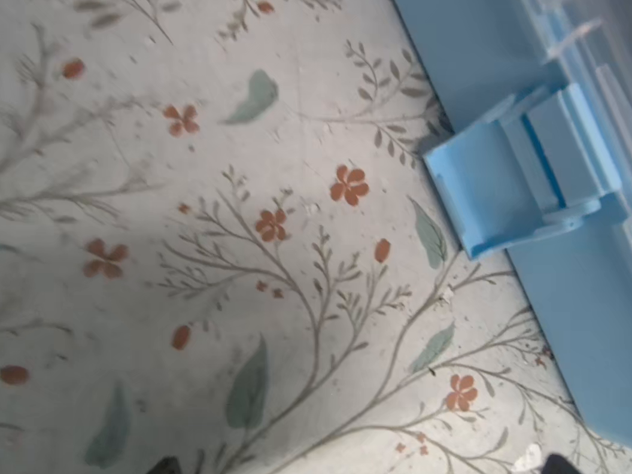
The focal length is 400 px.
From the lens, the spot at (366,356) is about 6 inches away.
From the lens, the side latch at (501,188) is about 6 inches away.
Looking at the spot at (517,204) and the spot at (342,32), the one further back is the spot at (342,32).
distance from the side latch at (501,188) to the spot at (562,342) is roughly 3 inches
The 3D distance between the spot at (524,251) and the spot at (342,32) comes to 5 inches.
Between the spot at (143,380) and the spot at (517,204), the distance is 6 inches.
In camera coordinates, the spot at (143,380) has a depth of 6 inches.
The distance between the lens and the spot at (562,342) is 6 inches.
